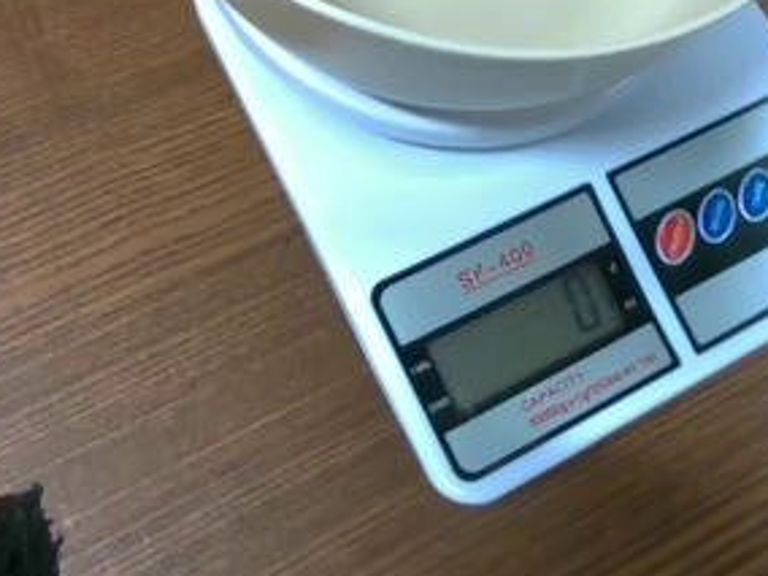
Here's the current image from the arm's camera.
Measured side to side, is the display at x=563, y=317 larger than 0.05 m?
no

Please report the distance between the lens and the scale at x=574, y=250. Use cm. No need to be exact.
24 cm

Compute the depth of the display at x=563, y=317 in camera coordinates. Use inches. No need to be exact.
9 in

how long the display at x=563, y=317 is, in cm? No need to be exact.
5 cm

